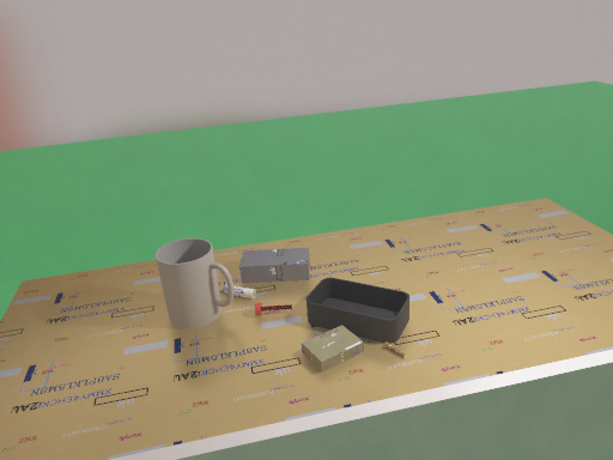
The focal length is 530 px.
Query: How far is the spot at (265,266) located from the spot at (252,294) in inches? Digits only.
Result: 2.8
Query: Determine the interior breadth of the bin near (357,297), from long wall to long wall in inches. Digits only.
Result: 3.4
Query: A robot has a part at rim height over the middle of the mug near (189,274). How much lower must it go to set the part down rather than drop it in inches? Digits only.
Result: 5.0
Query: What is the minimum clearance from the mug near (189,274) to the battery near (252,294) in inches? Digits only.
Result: 0.8
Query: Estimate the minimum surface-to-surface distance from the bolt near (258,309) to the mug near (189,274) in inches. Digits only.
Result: 1.7
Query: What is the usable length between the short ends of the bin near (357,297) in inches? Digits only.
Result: 6.3
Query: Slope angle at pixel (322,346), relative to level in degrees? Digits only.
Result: 0
